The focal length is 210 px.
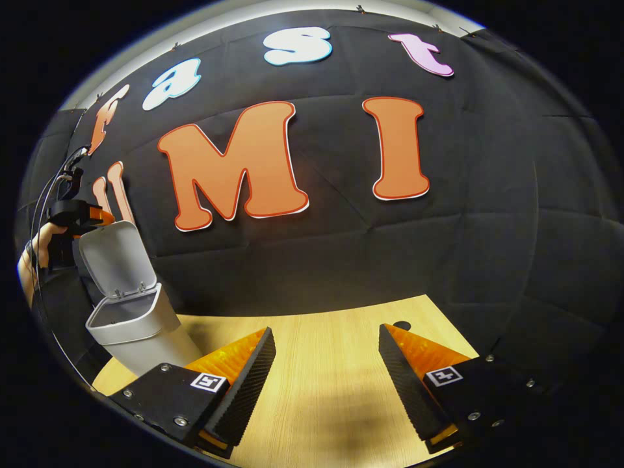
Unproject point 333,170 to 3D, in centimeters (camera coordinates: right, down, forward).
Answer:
(4.7, -15.7, 43.7)

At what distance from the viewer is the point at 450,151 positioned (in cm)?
41.9

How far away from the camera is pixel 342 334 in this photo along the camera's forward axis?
1.584 feet

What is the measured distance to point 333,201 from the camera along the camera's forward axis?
0.461m

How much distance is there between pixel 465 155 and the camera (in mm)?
422

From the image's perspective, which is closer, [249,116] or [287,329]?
[249,116]

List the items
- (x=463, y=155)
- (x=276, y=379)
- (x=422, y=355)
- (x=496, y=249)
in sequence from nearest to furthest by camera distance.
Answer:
1. (x=422, y=355)
2. (x=276, y=379)
3. (x=463, y=155)
4. (x=496, y=249)

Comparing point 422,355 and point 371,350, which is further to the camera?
point 371,350

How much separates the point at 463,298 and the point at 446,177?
0.499 meters

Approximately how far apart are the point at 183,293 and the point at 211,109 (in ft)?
1.977

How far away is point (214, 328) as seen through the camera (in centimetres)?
54.5

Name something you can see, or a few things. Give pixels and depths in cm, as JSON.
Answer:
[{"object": "light wooden table", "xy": [325, 390], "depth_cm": 31.0}]

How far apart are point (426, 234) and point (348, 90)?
455mm

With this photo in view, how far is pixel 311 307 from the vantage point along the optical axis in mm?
573

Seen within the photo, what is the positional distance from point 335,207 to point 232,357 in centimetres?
41.2

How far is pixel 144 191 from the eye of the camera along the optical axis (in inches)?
17.16

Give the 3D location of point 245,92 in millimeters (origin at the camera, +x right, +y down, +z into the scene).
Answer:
(-158, -373, 364)

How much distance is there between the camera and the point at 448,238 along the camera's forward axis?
1.652 feet
